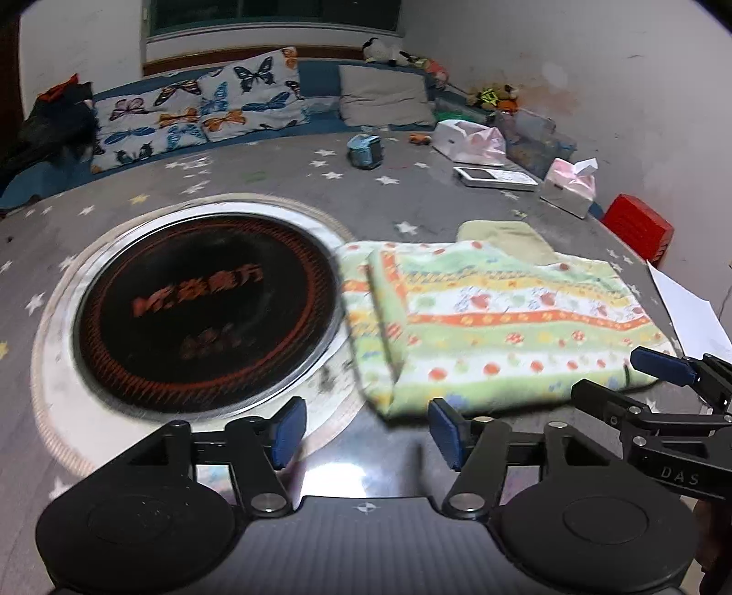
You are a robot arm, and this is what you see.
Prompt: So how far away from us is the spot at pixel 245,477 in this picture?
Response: 6.9 centimeters

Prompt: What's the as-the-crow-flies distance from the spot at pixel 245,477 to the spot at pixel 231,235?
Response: 28.6 centimeters

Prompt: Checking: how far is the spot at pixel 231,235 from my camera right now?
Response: 30.6 centimeters

